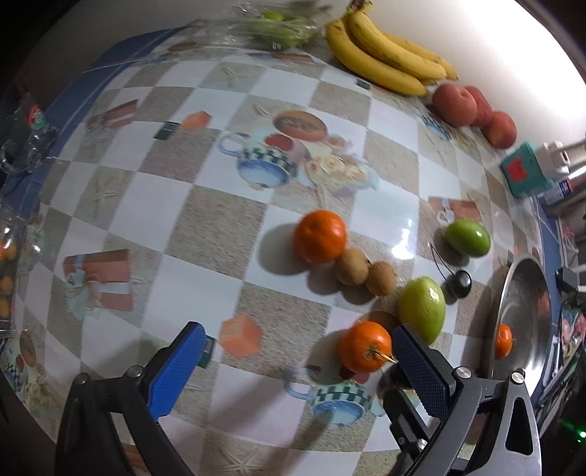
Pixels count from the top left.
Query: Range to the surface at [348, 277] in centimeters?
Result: 14.7 centimetres
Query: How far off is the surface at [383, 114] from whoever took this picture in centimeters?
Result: 21.1 centimetres
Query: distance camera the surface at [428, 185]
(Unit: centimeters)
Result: 20.0 centimetres
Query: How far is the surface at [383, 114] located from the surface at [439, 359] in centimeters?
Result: 25.6 centimetres
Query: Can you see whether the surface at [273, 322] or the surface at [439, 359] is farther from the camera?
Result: The surface at [273, 322]
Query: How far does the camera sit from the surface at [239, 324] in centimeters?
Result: 14.8 centimetres
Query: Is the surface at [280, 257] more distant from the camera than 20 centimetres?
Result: Nope
